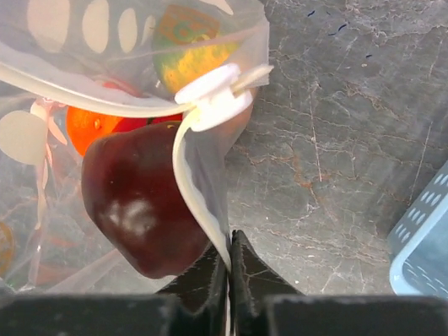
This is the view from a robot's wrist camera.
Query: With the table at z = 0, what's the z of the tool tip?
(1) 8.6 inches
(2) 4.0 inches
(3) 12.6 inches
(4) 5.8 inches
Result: (4)
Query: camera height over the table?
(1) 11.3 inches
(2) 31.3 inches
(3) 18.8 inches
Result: (1)
